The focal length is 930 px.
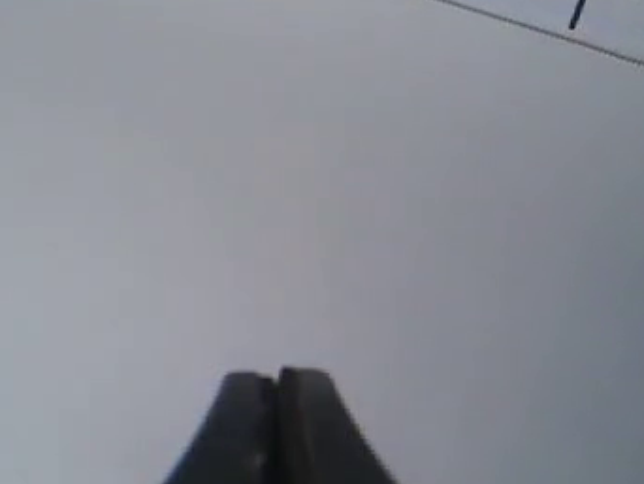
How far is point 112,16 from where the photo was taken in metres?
0.893

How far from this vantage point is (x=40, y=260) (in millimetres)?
822

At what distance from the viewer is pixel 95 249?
0.824 metres

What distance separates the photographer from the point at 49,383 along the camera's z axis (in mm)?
795

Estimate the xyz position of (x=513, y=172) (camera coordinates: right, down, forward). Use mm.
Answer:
(172, -63, 843)

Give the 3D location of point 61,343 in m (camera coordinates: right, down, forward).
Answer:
(-0.226, 0.088, 0.803)

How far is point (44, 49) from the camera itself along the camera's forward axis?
88.3 centimetres

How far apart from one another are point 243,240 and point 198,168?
3.20 inches

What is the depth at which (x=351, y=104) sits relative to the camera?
861mm

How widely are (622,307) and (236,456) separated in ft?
2.519

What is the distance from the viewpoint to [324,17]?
0.889m

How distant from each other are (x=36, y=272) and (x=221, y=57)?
0.865 feet

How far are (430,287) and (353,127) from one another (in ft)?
0.539

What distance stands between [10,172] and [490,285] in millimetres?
446

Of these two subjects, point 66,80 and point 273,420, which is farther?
point 66,80

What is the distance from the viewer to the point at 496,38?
0.881 metres

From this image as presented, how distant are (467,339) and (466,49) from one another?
0.905 ft

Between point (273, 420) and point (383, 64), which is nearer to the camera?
point (273, 420)

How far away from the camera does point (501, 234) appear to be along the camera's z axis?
0.827 m

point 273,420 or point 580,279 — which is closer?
point 273,420

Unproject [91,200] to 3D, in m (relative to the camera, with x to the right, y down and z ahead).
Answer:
(-0.210, -0.038, 0.837)
